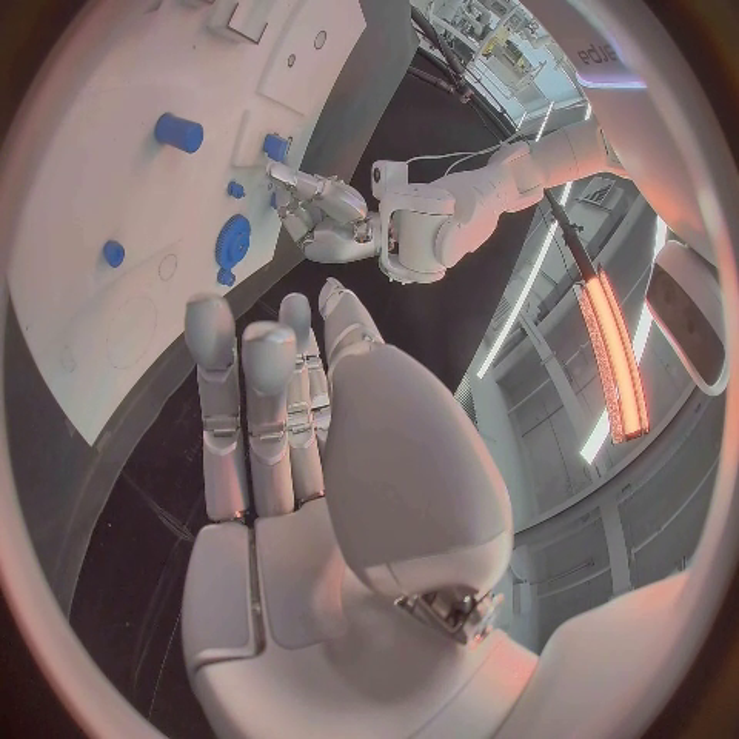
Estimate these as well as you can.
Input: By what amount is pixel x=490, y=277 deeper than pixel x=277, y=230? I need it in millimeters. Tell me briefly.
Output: 767 millimetres more distance.
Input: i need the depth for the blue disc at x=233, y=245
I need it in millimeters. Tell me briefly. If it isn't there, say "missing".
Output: 215 millimetres from the camera.
